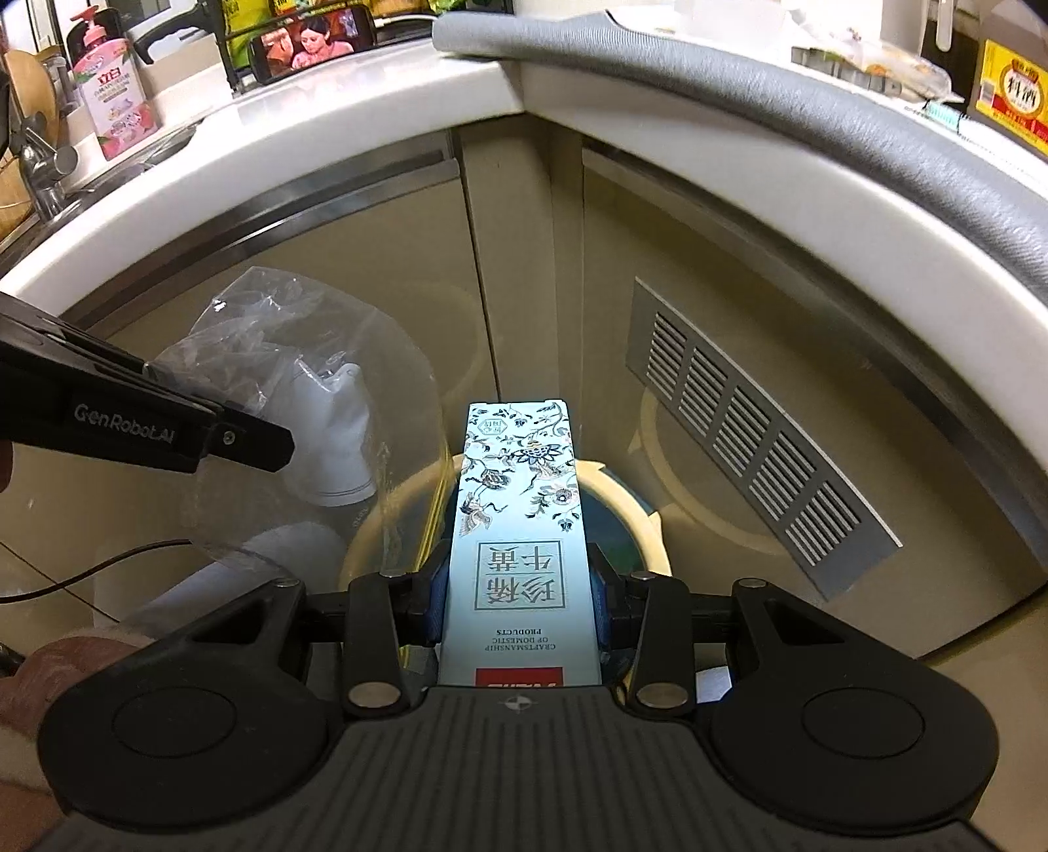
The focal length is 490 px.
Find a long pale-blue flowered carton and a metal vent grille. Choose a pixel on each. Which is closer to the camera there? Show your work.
Long pale-blue flowered carton: pixel (517, 512), depth ≈ 13.9 cm
Metal vent grille: pixel (752, 459), depth ≈ 27.4 cm
Depths: 13.9 < 27.4
Closer to the camera: long pale-blue flowered carton
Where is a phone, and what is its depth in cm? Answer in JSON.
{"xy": [314, 39], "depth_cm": 42.8}
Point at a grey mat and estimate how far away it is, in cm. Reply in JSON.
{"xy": [786, 111], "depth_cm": 12.6}
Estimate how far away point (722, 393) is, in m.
0.277
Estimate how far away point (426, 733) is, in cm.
5.0
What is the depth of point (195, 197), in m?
0.214
